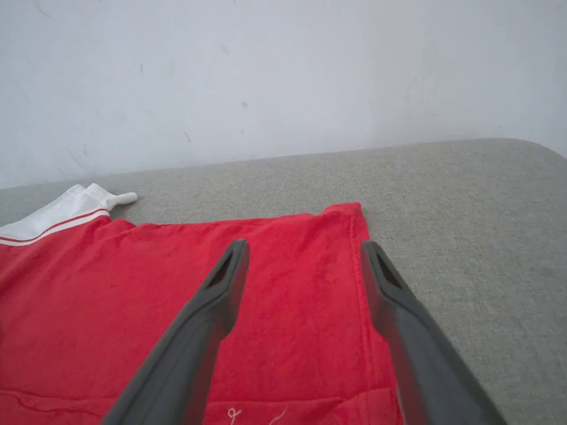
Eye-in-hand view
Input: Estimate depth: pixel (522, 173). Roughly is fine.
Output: Roughly 31cm.
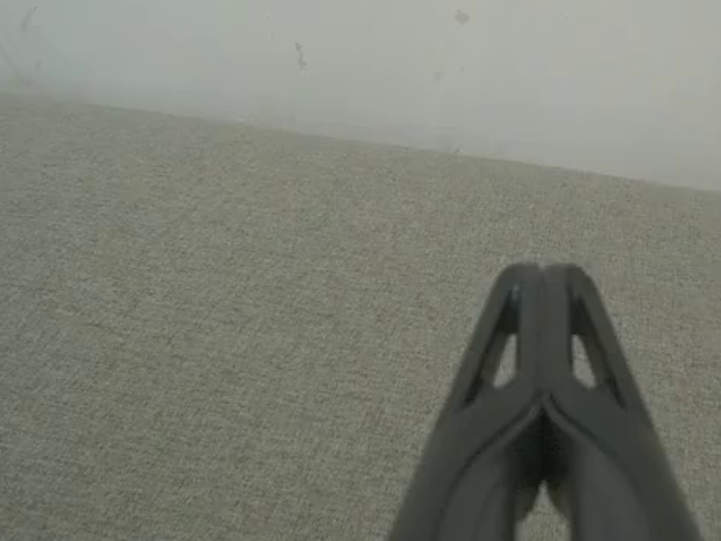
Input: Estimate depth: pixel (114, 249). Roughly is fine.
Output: Roughly 38cm.
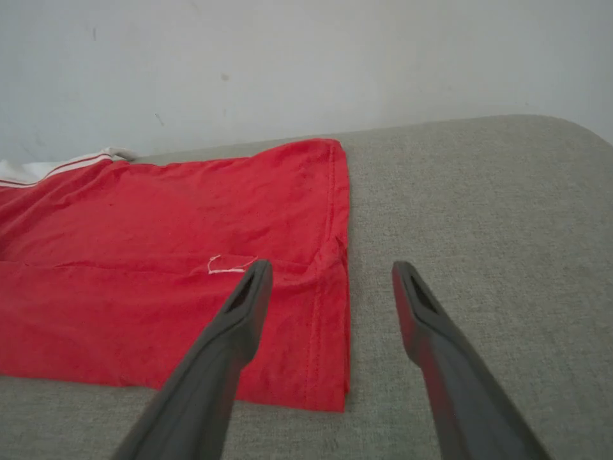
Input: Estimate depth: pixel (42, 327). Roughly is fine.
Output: Roughly 20cm.
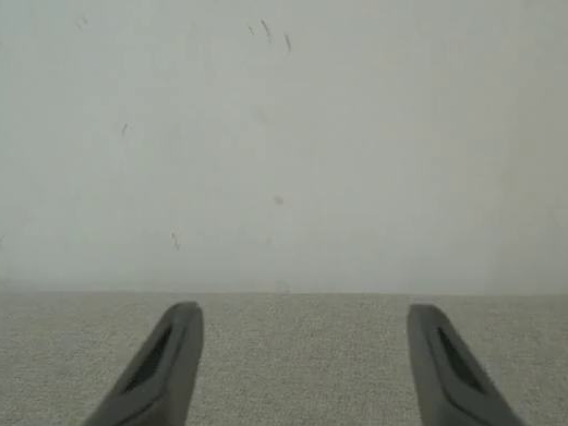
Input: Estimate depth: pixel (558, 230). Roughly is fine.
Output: Roughly 51cm.
